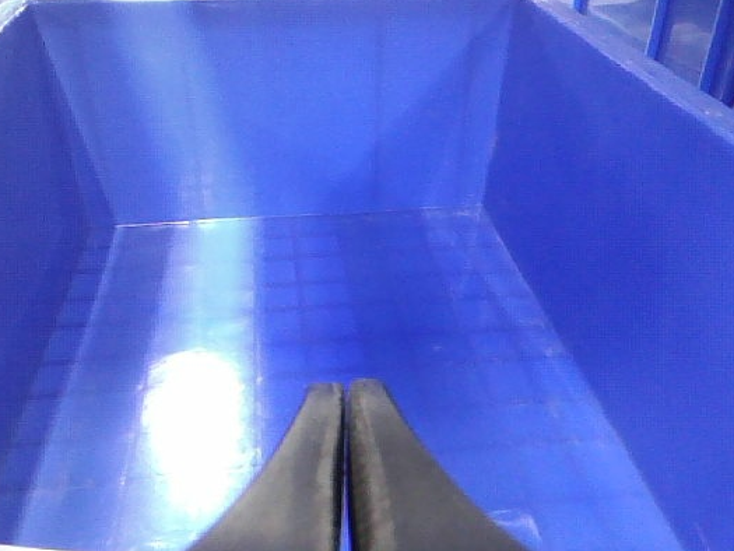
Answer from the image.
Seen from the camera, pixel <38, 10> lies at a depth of 0.441 m.
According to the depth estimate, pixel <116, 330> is 0.437 m from the camera.
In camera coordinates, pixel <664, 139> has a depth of 0.314 m.
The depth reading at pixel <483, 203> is 0.569 m.
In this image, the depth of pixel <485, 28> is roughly 0.490 m.
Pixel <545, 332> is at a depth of 0.442 m.
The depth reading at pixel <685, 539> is 0.316 m.
